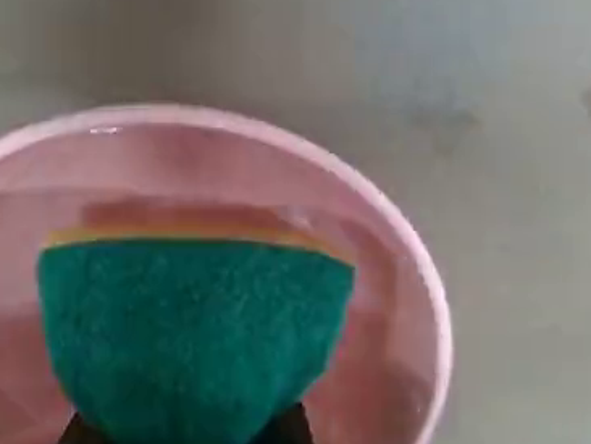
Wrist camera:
**Answer this for the image: the spot at (251, 291) closer to the camera than the spot at (25, 123)?**
yes

**Say the depth of the spot at (477, 115).**
18cm

**How far is the spot at (251, 291) to the spot at (25, 123)?**
9cm

**Please tell me the depth of the spot at (243, 34) as seen from the camera.**
16cm

